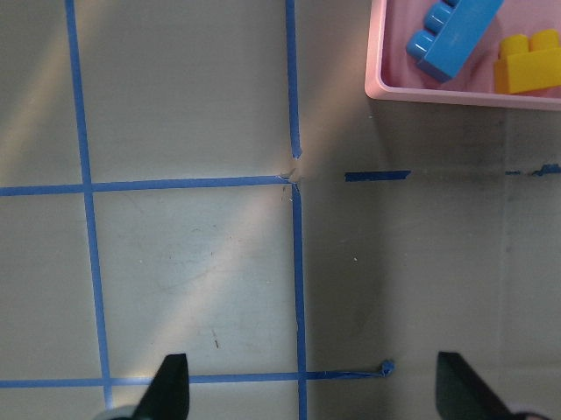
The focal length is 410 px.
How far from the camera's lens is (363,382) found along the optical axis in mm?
496

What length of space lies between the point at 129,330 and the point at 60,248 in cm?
12.8

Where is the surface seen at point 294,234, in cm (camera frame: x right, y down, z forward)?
(1.2, 2.9, 47.4)

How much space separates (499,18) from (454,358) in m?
0.436

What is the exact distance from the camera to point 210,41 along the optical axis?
1.467ft

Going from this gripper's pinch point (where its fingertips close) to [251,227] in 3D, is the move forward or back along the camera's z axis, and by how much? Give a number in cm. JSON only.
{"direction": "forward", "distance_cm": 31.3}

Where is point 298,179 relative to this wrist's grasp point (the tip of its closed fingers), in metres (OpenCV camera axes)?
(0.004, -0.092, 0.305)

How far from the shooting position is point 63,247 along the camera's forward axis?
18.86 inches

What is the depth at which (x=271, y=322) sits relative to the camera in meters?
0.488

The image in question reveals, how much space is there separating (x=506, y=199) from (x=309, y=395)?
0.330 m

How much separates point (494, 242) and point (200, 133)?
1.191 ft

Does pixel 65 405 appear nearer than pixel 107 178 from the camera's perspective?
No

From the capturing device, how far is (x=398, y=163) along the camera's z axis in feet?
1.515

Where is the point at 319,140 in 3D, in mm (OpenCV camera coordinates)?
(40, -78, 460)

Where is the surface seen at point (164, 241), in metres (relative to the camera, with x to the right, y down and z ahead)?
(-0.141, 0.038, 0.477)

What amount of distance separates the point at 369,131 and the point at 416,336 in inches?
9.88

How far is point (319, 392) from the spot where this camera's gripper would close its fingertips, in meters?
0.378

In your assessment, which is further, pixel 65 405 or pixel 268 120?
pixel 65 405

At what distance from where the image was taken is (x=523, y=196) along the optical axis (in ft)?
1.525

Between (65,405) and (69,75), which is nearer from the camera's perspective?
(69,75)

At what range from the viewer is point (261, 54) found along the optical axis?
17.65 inches

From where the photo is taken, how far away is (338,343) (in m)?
0.490

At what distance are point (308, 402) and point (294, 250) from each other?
0.192 meters

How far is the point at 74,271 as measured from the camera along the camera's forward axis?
1.583 ft

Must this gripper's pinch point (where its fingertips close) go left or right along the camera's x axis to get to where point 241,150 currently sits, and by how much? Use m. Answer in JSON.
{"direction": "left", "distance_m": 0.061}
